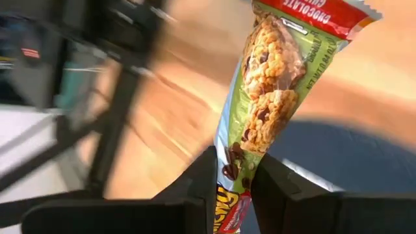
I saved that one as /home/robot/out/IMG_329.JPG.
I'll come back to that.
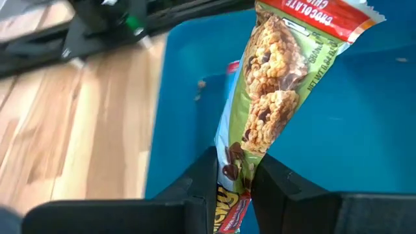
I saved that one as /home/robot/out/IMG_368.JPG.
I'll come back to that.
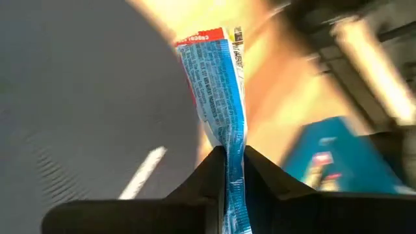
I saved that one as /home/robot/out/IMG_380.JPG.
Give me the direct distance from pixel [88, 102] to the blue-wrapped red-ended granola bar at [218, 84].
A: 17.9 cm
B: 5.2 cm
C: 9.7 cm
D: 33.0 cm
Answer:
A
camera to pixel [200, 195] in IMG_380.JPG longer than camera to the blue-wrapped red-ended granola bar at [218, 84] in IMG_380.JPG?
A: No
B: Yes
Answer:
A
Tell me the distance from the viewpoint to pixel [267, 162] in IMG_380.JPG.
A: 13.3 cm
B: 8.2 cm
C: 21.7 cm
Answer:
B
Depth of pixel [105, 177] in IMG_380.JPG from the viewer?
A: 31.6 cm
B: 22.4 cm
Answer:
B
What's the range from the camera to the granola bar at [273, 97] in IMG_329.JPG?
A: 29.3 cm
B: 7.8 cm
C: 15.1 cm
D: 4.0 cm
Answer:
B
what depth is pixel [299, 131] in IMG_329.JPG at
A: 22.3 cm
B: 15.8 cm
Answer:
A
